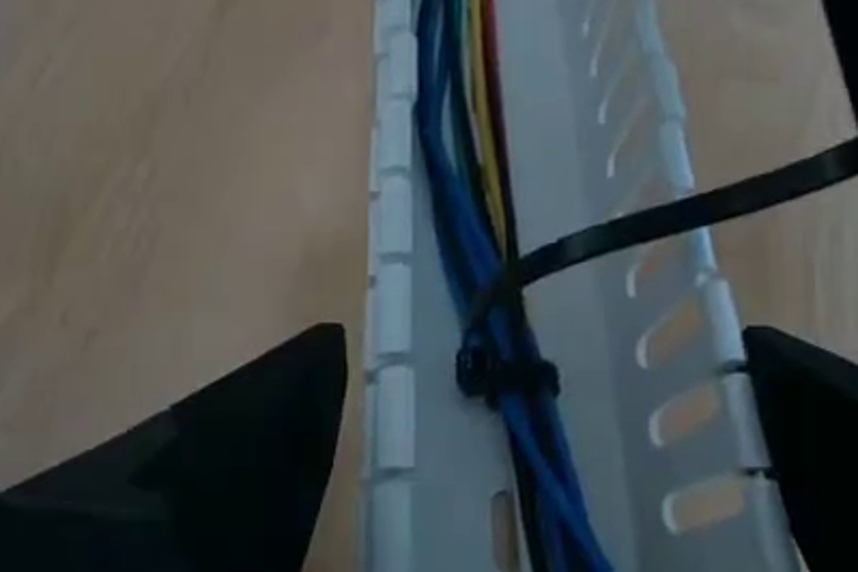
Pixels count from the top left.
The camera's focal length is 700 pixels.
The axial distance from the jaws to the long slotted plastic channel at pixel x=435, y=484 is 10 mm.
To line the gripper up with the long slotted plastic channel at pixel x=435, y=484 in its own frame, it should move 18 mm left and 33 mm down.
